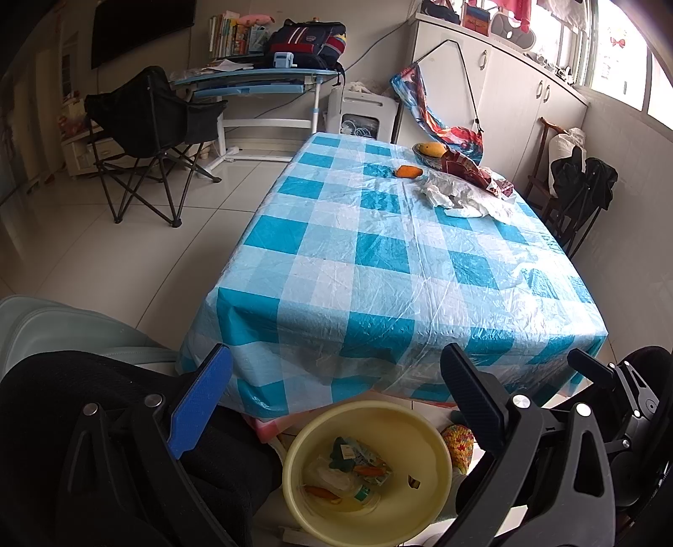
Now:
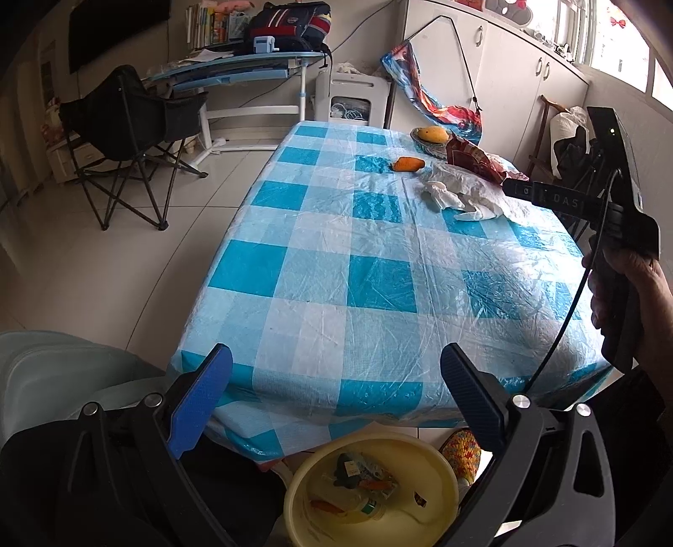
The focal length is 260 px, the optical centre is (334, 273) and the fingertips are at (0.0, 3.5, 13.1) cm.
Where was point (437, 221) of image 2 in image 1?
[430, 215]
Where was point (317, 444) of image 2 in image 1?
[318, 405]
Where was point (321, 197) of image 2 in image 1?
[335, 191]
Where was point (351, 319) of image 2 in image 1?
[358, 273]
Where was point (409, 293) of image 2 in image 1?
[404, 260]
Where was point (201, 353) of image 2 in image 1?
[234, 289]
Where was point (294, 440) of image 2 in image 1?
[298, 396]
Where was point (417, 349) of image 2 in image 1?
[410, 297]
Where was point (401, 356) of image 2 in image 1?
[397, 300]
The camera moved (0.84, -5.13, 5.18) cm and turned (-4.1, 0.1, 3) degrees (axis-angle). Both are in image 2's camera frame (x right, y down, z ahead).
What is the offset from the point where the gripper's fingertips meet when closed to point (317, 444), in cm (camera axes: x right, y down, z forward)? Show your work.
Match in image 1: (318, 405)
Lens distortion: too large to triangulate
Depth by eye: about 24.3 cm
Right of the camera: about -1.9 cm
Down from the camera: about 19.1 cm
Offset = (right, down, depth) - fingertips = (-1.9, 19.1, 24.3) - (0.0, 3.5, 13.1) = (-1.9, 15.6, 11.2) cm
Between the fingers? no
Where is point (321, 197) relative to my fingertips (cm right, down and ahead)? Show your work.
Match in image 1: (335, 191)
Lens distortion: small
With the camera's turn undone = (335, 191) rotated by (4.1, -0.1, -3) degrees = (330, 170)
Shift in y = 170 - 197 = -27 px
Pixels from centre = 170 - 273 = -103 px
Depth = (focal length * move down - pixels from centre * move ahead) / shift = (260 * (-5.13) - (-103) * 5.18) / (-27) = (-1333.8 - (-533.54)) / (-27) = -800.26 / (-27) = 29.6 cm
Right of the camera: about -1.5 cm
Down from the camera: about -8.8 cm
Offset = (right, down, depth) - fingertips = (-1.5, -8.8, 29.6) - (0.0, 3.5, 13.1) = (-1.5, -12.3, 16.5) cm
Between the fingers? no
